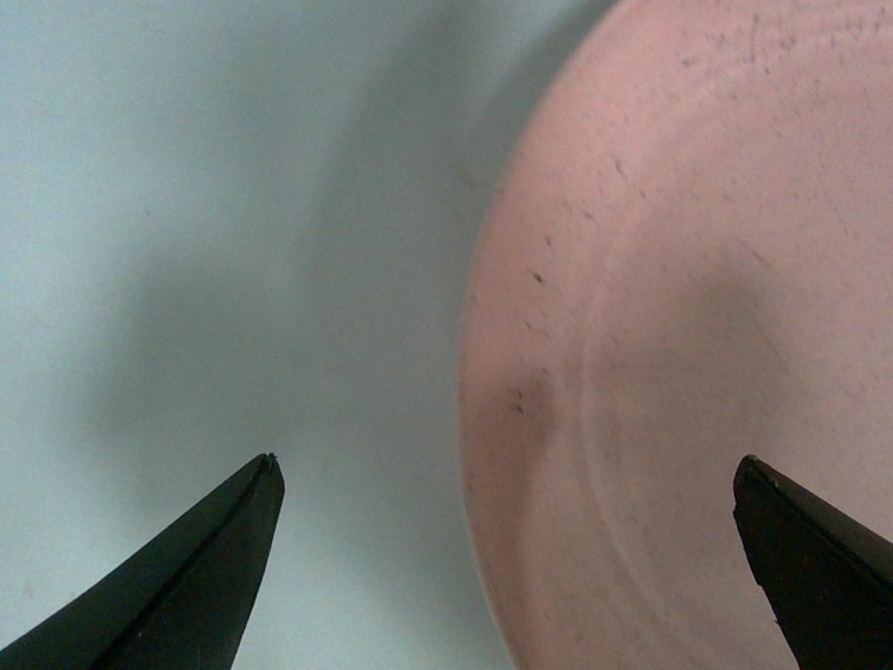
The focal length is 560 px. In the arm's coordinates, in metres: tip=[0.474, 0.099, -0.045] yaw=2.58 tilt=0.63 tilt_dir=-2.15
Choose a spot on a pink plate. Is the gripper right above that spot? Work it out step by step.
Pink plate: pixel (699, 351)
Where the gripper would land: (476, 444)
Error right in the picture ≈ 0.055 m
Error up in the picture ≈ 0.025 m
Picture right, in the arm's axes = (cos(yaw), sin(yaw)) = (cos(2.58), sin(2.58)) = (-0.846, 0.533)
Picture up, in the arm's axes = (-sin(yaw), cos(yaw)) = (-0.533, -0.846)
Move = error right · picture right + error up · picture up = 0.055 · (-0.846, 0.533) + 0.025 · (-0.533, -0.846) = (-0.060, 0.008) m
New position = tip + move = (0.474, 0.099) + (-0.060, 0.008) = (0.414, 0.107) m
Length of the move = √((-0.060)² + 0.008²) = 0.061 m
Lined up (within 0.02 m)? 0.061 ≥ 0.02, so no
